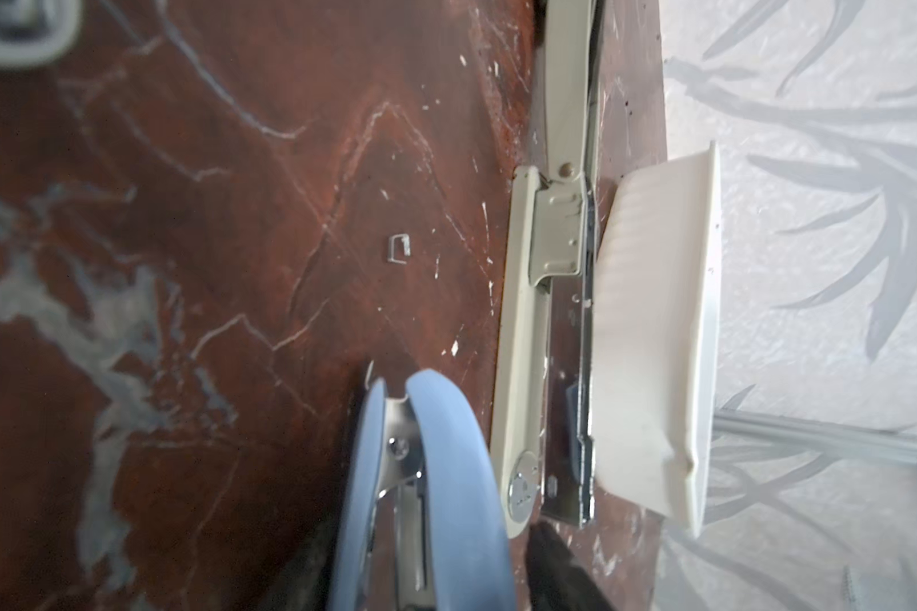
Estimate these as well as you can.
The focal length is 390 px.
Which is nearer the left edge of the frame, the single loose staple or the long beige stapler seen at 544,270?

the single loose staple

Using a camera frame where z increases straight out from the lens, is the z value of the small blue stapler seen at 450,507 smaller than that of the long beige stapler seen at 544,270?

yes

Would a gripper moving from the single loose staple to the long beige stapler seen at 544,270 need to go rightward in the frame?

yes

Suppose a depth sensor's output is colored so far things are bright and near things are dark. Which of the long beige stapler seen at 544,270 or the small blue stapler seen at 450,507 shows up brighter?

the long beige stapler

